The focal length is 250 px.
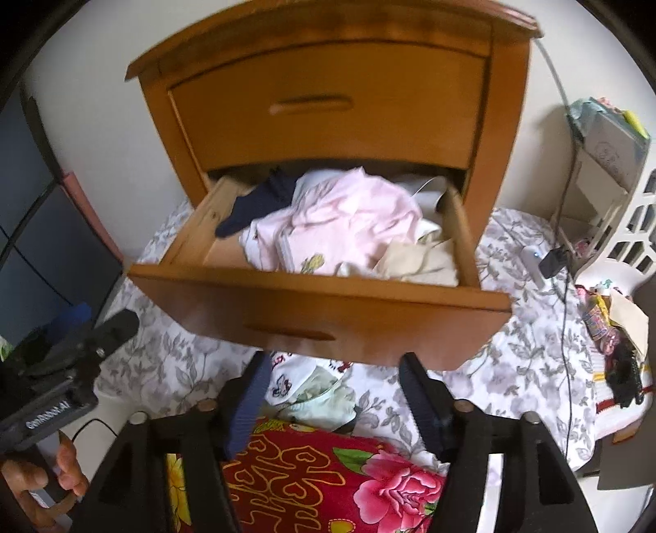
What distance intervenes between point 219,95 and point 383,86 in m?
0.193

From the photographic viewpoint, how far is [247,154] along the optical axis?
29.2 centimetres

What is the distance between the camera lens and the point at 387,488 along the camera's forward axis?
0.198m

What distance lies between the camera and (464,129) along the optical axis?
0.211 m

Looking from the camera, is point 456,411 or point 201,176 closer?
point 456,411

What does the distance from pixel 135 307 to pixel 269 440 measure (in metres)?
0.554

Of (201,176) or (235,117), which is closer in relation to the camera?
(235,117)

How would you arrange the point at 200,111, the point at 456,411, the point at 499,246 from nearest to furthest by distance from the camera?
the point at 456,411, the point at 200,111, the point at 499,246

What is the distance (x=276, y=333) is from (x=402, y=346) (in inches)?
5.01

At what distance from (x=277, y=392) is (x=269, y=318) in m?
0.169

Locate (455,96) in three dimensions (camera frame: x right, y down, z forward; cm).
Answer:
(12.9, -20.0, 18.3)

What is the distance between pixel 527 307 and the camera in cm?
42.0

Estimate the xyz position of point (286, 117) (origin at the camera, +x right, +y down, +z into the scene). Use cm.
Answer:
(-5.3, -20.0, 24.2)

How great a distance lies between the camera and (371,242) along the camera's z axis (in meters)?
0.257

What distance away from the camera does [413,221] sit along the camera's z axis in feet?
0.845

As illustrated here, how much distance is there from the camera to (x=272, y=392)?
339 millimetres

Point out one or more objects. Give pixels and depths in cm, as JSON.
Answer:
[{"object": "small white garment", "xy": [312, 390], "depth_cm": 33.5}]

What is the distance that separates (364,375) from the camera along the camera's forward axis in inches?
15.55
